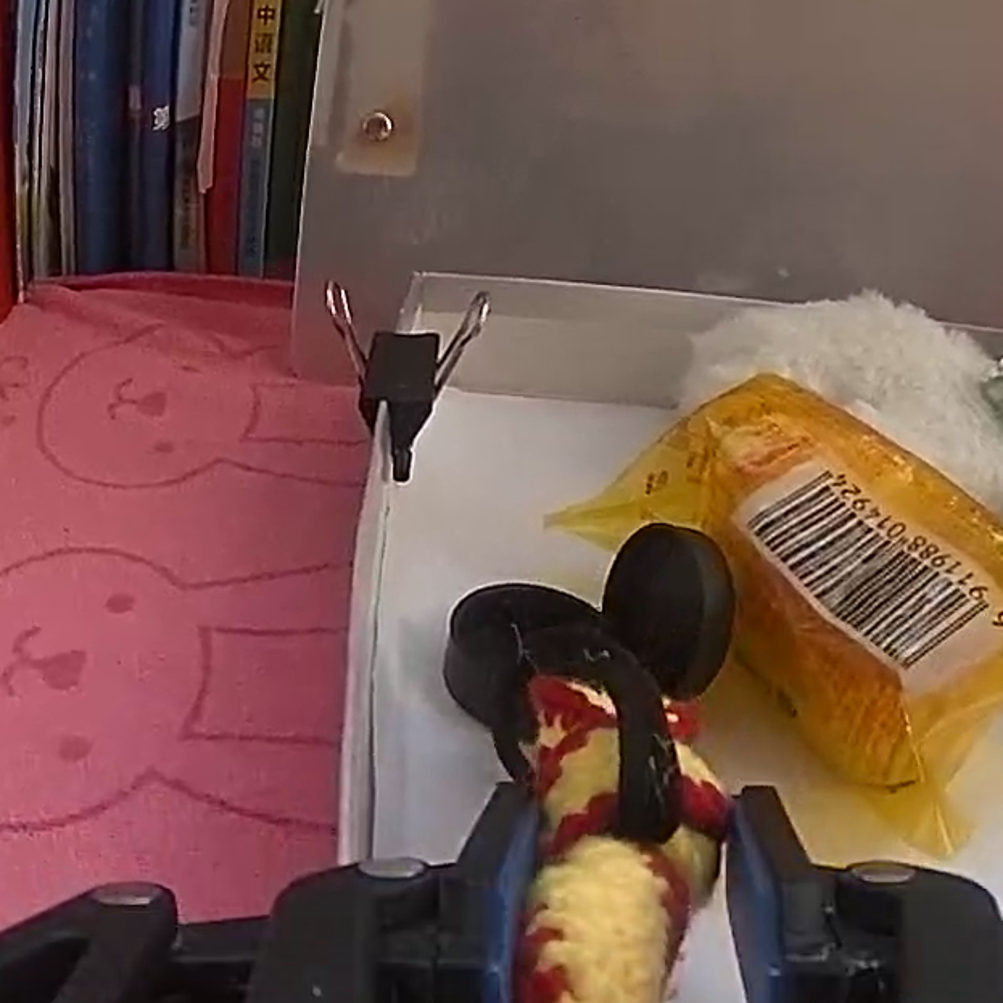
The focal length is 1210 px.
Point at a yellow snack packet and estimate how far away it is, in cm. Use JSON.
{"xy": [894, 617], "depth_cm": 20.2}
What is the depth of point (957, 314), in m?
0.361
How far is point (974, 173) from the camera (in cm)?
34.7
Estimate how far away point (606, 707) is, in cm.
16.1
